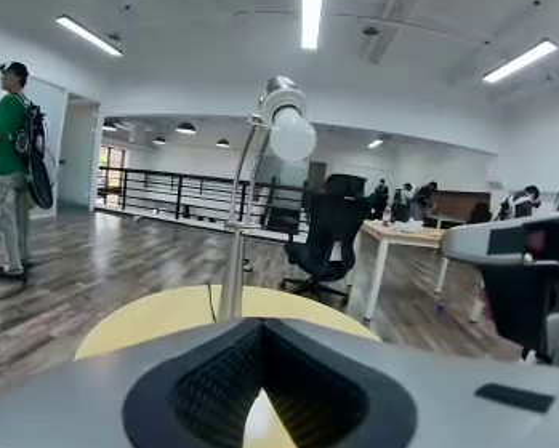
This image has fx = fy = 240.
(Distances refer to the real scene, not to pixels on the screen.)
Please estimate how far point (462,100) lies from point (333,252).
4.22 m
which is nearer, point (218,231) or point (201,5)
Point (201,5)
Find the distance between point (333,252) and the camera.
1.94 m
